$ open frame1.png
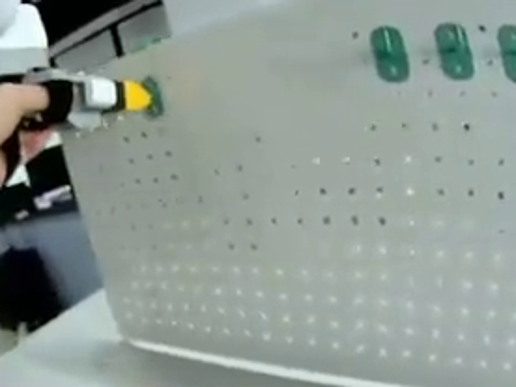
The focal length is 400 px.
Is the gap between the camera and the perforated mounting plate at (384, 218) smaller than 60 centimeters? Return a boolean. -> True
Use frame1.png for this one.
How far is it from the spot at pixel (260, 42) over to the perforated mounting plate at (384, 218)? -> Approximately 18.1 centimeters
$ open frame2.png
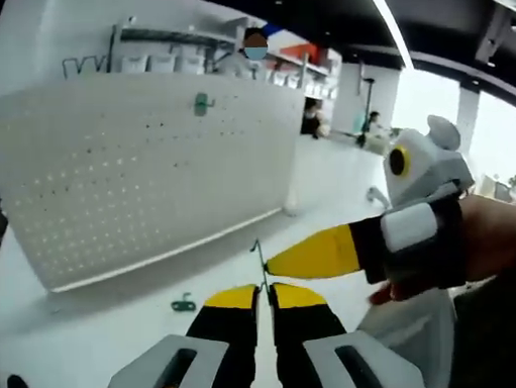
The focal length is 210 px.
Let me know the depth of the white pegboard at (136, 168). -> Approximately 32.3 centimeters
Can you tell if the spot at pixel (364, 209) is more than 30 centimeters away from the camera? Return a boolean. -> True
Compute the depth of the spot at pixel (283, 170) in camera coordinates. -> Approximately 61.5 centimeters
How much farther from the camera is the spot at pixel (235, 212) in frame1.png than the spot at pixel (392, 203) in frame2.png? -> 22.0 centimeters
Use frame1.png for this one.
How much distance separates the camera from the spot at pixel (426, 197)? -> Approximately 30.6 centimeters
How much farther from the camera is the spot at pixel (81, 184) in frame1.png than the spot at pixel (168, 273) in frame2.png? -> 8.2 centimeters
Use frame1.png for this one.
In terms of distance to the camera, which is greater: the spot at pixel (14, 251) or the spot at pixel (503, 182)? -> The spot at pixel (14, 251)
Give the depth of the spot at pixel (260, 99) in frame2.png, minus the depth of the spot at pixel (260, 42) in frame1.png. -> 11.9 centimeters
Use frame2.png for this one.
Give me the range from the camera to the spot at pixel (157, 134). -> Approximately 32.7 centimeters
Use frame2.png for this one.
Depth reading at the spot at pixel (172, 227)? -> Approximately 42.4 centimeters
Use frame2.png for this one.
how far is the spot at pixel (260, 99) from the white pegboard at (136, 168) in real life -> Approximately 30.4 centimeters
